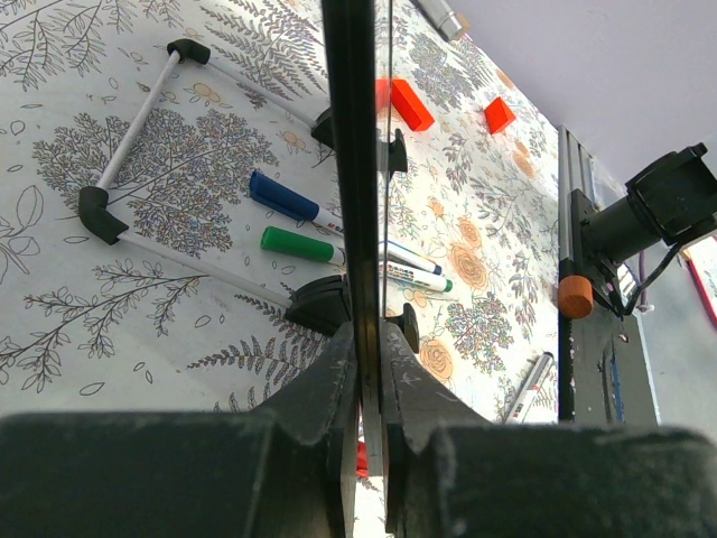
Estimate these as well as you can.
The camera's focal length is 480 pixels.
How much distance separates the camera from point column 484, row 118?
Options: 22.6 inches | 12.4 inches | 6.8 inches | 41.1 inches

22.6 inches

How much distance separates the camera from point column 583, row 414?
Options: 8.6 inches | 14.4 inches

14.4 inches

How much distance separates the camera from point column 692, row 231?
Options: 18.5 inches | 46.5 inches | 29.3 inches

18.5 inches

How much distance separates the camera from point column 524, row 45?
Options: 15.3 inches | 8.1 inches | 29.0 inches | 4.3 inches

29.0 inches

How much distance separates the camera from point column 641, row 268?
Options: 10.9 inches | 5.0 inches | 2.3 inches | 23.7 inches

23.7 inches

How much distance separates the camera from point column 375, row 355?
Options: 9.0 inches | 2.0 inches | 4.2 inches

4.2 inches

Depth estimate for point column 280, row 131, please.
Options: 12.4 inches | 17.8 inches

12.4 inches

